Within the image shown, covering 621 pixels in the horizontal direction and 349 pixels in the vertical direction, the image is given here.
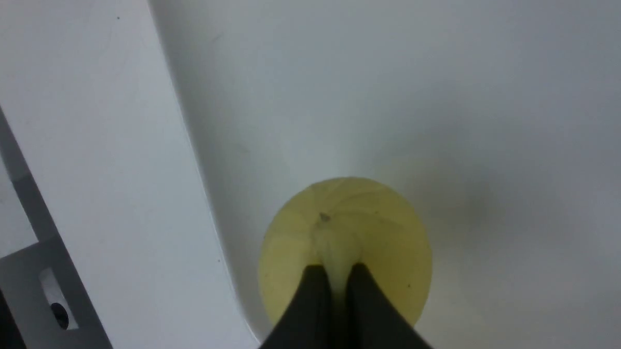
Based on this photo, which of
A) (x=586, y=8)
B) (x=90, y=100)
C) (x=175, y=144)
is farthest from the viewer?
(x=90, y=100)

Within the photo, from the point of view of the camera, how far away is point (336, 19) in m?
0.175

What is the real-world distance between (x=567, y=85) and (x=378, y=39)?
0.207 feet

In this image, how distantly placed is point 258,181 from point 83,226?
0.119m

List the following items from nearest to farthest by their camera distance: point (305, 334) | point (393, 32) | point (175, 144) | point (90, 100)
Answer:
point (305, 334)
point (393, 32)
point (175, 144)
point (90, 100)

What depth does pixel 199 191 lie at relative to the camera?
219mm

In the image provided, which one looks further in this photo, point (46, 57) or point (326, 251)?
point (46, 57)

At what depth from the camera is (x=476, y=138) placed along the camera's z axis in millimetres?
157

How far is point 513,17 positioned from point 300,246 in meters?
0.099

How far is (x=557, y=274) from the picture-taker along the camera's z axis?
0.149 meters

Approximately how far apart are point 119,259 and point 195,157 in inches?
3.01

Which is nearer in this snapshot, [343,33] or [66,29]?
[343,33]

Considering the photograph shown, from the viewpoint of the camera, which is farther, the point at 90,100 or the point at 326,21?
the point at 90,100

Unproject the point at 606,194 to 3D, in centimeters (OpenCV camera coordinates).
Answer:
(8.9, 0.6, 14.1)

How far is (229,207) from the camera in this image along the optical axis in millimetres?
212

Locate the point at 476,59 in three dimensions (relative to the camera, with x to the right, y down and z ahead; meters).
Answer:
(0.054, -0.038, 0.154)

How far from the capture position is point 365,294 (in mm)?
97

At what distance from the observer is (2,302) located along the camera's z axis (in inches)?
11.76

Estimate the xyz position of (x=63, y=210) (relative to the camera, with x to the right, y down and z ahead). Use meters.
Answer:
(-0.137, 0.020, 0.264)

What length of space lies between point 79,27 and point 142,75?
48 millimetres

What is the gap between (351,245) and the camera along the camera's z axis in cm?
11.7

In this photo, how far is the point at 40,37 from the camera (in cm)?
25.6
